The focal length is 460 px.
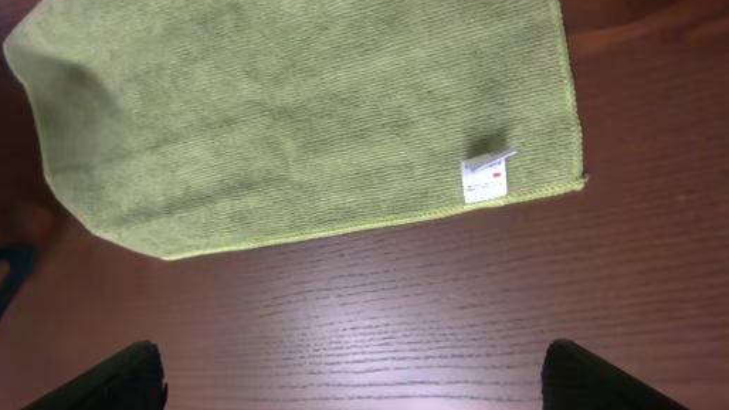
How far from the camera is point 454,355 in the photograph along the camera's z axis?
25.7 centimetres

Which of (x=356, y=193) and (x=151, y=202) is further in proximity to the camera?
(x=151, y=202)

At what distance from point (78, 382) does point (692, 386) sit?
27.0 centimetres

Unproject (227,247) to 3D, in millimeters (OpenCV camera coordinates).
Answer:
(-84, 26, 278)

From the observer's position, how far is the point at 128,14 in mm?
265

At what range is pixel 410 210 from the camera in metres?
0.248

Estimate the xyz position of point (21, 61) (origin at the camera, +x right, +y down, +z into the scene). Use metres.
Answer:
(-0.222, -0.093, 0.288)

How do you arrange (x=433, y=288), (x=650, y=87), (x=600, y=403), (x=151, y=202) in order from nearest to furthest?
(x=600, y=403)
(x=650, y=87)
(x=433, y=288)
(x=151, y=202)

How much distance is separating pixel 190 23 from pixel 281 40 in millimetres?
56

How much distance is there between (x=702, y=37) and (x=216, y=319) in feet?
0.968

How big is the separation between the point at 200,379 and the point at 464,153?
22.4 centimetres

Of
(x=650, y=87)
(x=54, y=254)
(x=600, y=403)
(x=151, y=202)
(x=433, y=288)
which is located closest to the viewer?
(x=600, y=403)

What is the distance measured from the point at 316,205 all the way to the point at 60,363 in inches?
9.50

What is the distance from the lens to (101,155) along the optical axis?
287 mm

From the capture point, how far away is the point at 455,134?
23.6 cm

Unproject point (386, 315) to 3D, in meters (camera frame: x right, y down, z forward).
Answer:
(0.012, 0.063, 0.262)

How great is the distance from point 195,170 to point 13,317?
202 millimetres

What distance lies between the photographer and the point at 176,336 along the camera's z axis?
29.9 centimetres

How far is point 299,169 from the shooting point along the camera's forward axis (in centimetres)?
25.8

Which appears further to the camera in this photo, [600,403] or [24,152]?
[24,152]

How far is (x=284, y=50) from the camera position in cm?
24.8

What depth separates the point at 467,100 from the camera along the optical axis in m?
0.231

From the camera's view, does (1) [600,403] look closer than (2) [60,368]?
Yes
